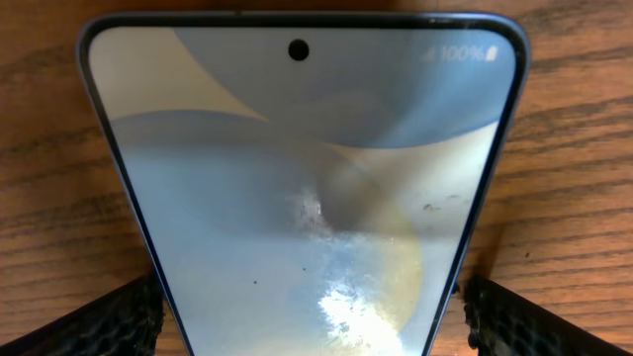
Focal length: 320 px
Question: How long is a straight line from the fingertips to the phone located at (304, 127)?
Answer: 5.4 cm in a straight line.

